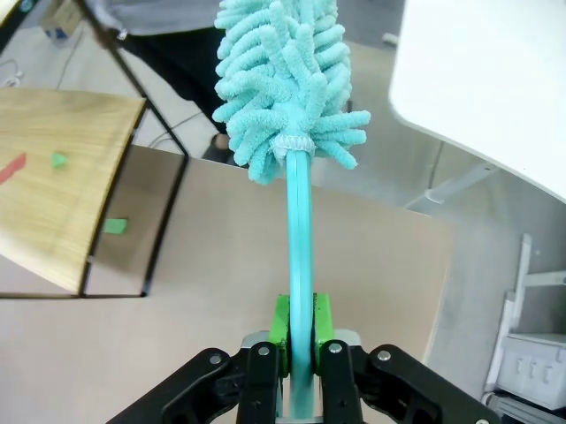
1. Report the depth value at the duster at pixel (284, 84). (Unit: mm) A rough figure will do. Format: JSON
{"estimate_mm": 123}
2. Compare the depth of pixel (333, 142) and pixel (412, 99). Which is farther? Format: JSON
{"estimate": "pixel (412, 99)"}
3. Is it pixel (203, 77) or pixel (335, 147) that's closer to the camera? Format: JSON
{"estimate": "pixel (335, 147)"}
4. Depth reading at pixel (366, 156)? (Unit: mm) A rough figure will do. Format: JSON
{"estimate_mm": 1294}
